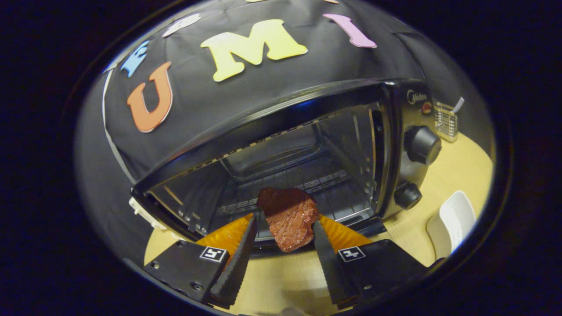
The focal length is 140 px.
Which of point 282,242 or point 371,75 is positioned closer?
point 282,242

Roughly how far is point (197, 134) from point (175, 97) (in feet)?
0.711

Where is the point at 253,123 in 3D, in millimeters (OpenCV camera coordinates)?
(-16, -26, 79)

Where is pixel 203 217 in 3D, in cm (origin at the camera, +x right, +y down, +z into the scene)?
(-11.6, 9.4, 17.4)

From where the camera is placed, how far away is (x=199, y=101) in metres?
0.405

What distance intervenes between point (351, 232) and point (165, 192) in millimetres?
204

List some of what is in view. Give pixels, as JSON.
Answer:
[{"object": "electric oven", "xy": [307, 149]}, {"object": "white tray", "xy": [452, 224]}, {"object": "meat slice", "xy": [288, 218]}]

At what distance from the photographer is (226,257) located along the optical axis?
63 millimetres

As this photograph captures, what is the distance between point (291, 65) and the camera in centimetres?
37.6

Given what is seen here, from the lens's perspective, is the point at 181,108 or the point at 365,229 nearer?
the point at 365,229

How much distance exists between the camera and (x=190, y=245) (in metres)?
0.062

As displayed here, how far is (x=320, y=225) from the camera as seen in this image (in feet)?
0.381

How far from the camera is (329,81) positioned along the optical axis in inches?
15.86

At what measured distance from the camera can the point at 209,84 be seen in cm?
38.2

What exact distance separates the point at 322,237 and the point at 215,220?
0.559 feet

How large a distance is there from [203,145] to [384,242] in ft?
0.477

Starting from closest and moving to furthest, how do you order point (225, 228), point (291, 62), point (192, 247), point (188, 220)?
point (192, 247), point (225, 228), point (188, 220), point (291, 62)

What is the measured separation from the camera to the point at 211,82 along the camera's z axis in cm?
38.0
